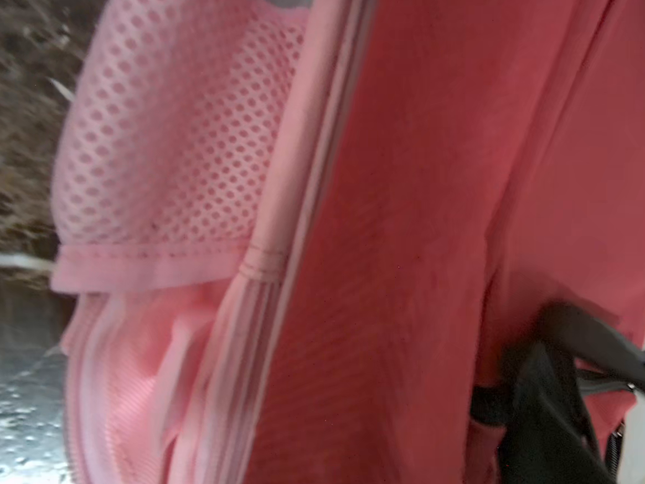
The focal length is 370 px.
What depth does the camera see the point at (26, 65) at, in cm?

11.5 cm

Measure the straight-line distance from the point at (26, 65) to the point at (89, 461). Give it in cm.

10.8 cm

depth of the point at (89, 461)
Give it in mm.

122 mm

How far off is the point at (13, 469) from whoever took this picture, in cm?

13.0 cm

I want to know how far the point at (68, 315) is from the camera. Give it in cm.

13.0 cm

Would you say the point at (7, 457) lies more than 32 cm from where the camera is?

no

